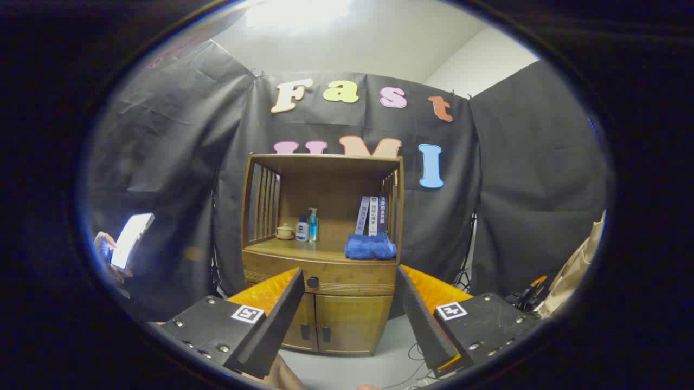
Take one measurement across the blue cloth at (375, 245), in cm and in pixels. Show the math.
Actual size ~ 16.3 cm
Opposite edges: (345, 245), (394, 245)
Apparent size = 394 - 345 = 49 px
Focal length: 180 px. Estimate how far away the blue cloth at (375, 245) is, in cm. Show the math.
Depth = focal length * actual size / apparent size = 180 * 16.3 / 49 = 59.9 cm
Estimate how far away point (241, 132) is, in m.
0.852
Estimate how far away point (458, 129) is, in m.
1.034
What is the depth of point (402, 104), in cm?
101.6
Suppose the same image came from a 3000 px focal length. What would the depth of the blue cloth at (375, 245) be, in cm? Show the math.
Depth = focal length * actual size / apparent size = 3000 * 16.3 / 49 = 998.0 cm
